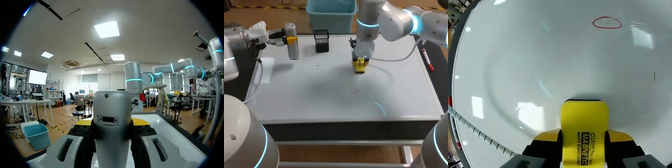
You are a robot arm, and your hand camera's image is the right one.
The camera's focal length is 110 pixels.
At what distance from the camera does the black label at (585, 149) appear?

92 millimetres

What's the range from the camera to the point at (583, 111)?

100 millimetres

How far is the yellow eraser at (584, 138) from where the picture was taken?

94 millimetres

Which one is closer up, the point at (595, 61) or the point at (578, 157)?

the point at (578, 157)

